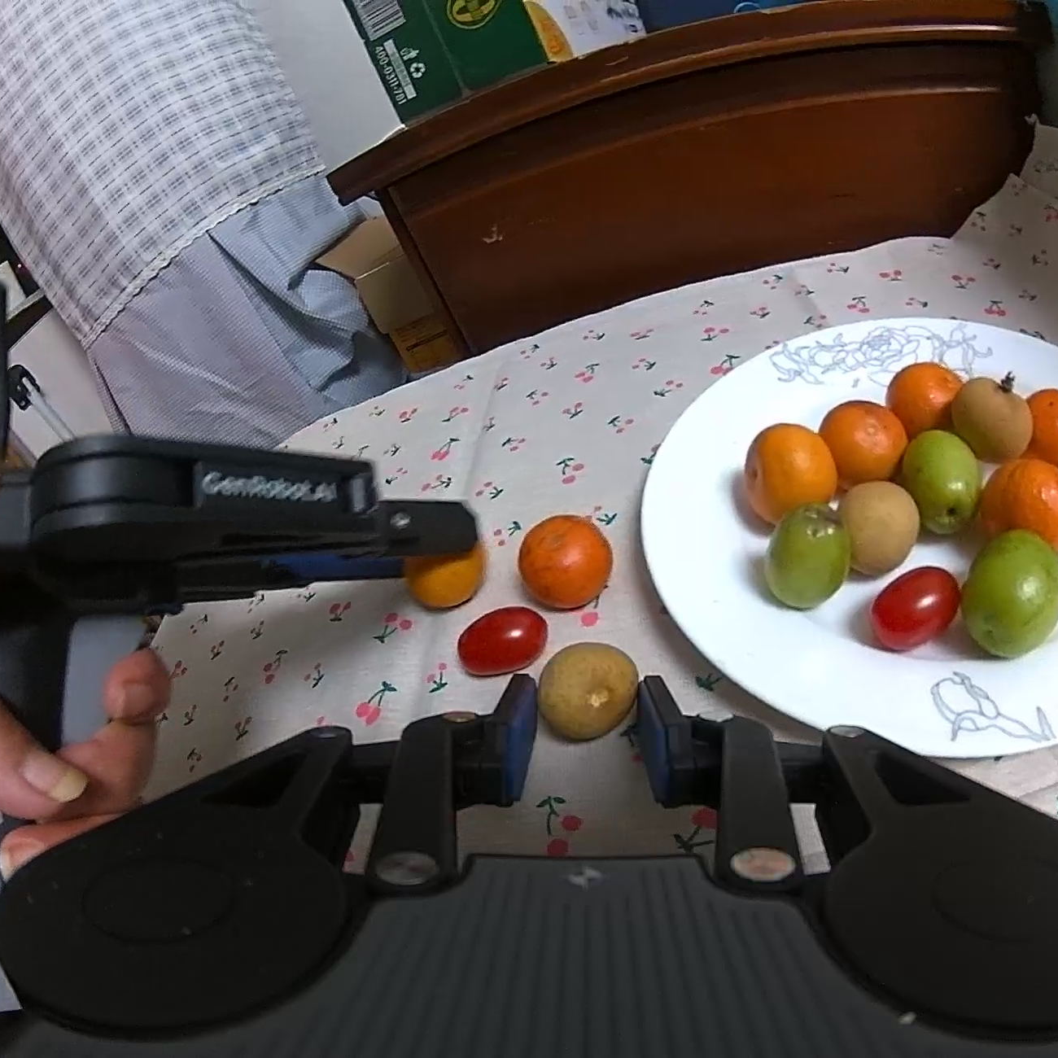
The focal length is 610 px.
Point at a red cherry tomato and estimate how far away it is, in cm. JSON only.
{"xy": [508, 637], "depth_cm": 19.6}
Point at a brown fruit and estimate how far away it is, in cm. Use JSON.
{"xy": [991, 417], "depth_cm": 15.4}
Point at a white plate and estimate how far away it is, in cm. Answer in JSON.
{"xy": [697, 574], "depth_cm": 18.4}
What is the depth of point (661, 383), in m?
0.292
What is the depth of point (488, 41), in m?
0.268
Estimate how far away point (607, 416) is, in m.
0.289
